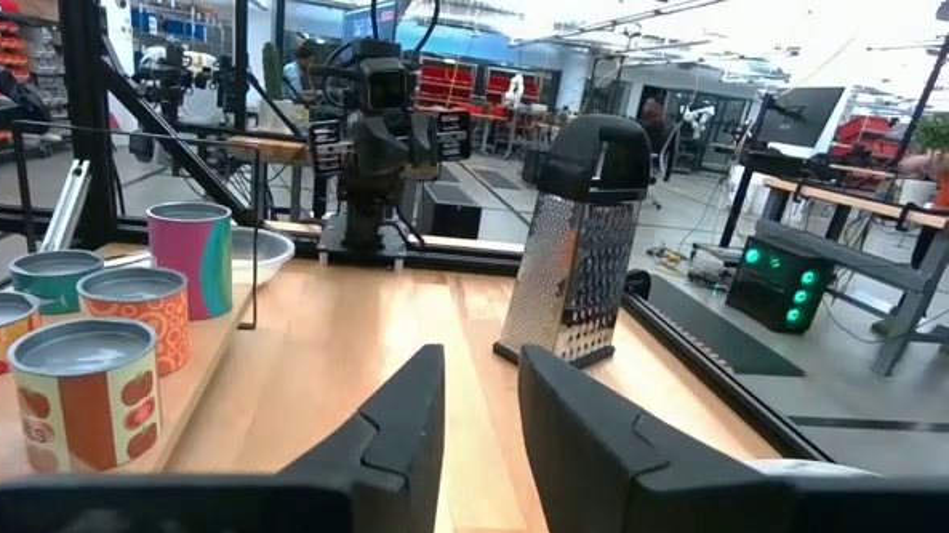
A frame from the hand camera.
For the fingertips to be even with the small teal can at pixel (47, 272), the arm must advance 29.8 cm.
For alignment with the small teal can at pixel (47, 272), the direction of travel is left.
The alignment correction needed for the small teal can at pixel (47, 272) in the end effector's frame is 32.7 cm left and 7.9 cm down.
